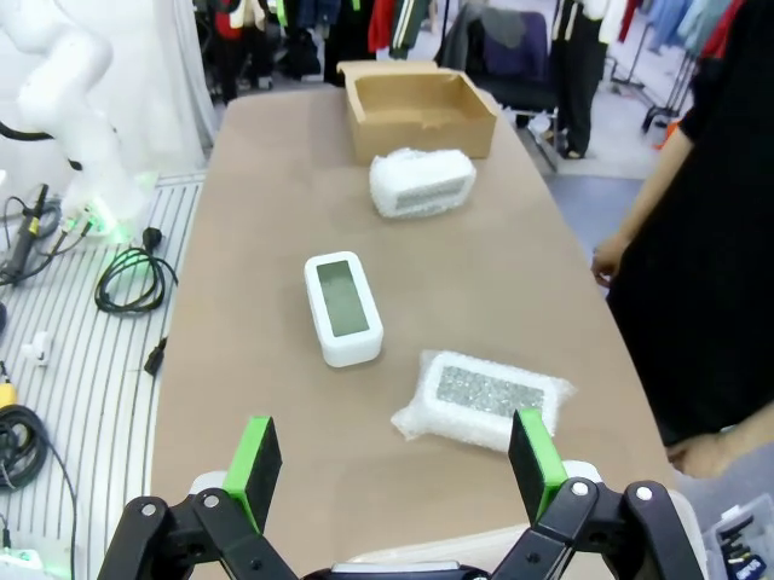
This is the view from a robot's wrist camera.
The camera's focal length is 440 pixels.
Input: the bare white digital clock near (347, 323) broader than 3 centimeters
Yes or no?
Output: Yes.
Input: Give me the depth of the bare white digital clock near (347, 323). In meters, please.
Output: Around 0.485 meters.
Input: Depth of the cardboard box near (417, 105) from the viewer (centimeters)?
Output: Around 85.9 centimeters.
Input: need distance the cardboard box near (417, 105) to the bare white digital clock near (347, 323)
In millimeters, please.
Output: Around 581 millimeters.
